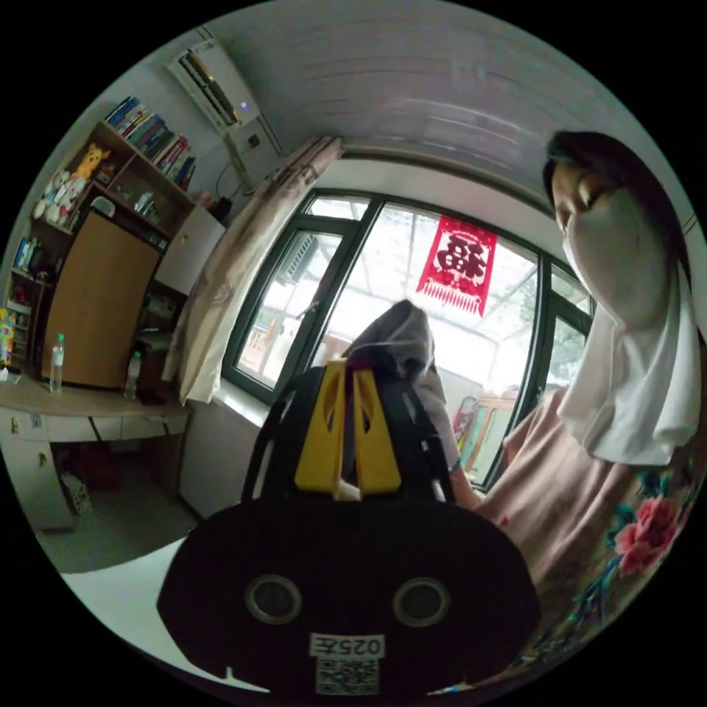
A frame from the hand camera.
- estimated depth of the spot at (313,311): 1.28 m
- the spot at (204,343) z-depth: 0.82 m
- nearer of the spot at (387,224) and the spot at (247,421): the spot at (247,421)
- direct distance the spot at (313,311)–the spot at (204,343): 0.69 m
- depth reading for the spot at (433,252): 1.27 m
